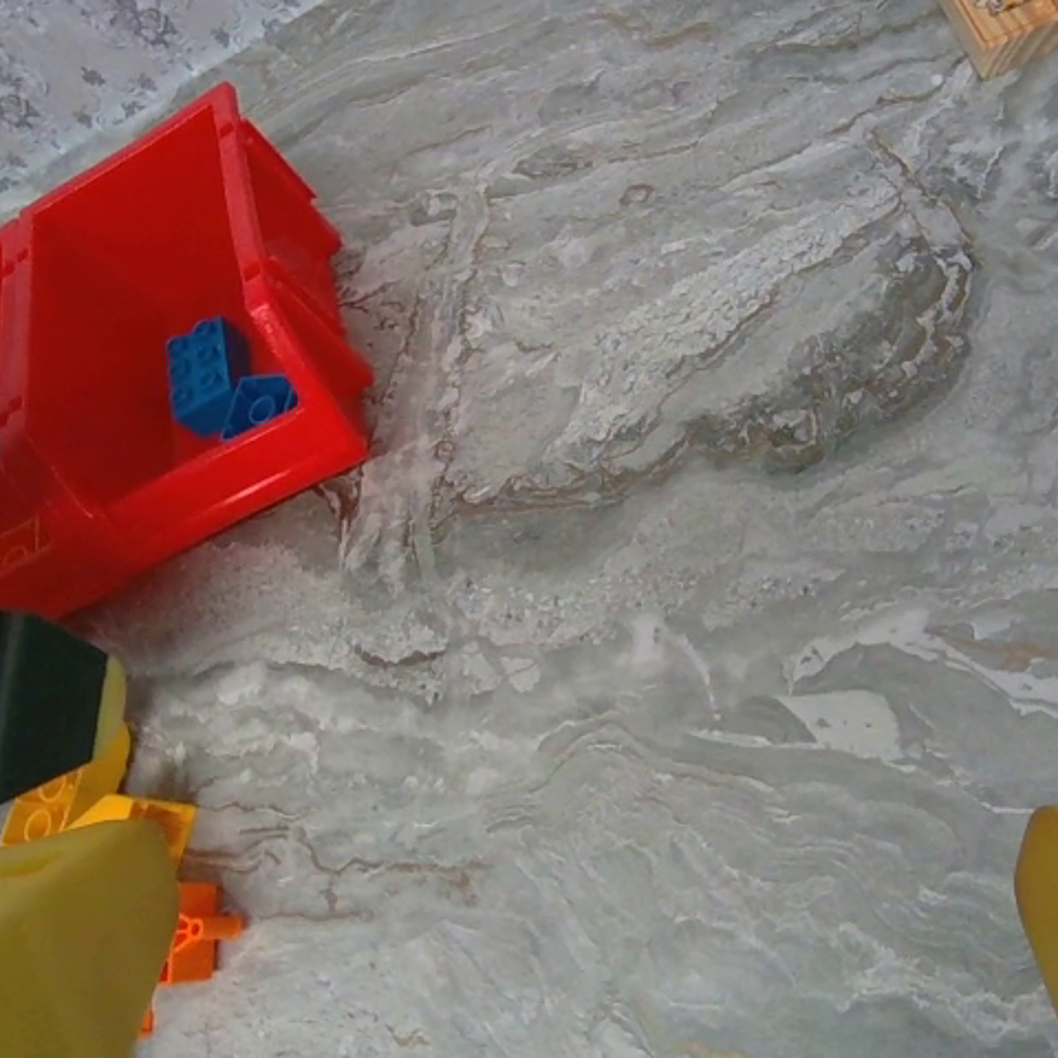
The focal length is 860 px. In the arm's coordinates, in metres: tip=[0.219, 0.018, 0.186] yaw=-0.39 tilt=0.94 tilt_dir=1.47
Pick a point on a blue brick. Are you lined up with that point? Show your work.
Blue brick: at (210, 358)
Where the gripper would land if it went straight down: (824, 899)
Error right in the image ~ -0.237 m
Error up in the image ~ 0.232 m
Image right, in the arm's axes = (cos(yaw), sin(yaw)) = (cos(-0.39), sin(-0.39)) = (0.925, -0.380)
Image up, in the arm's axes = (-sin(yaw), cos(yaw)) = (0.380, 0.925)
Move = error right * image right + error up * image up = -0.237 * (0.925, -0.380) + 0.232 * (0.380, 0.925) = (-0.131, 0.305) m
Goal = tip + move = (0.219, 0.018) + (-0.131, 0.305) = (0.088, 0.323) m
Length of the move = sqrt((-0.131)**2 + 0.305**2) = 0.332 m
Lined up (within 0.02 m)? 0.332 >= 0.02, so no
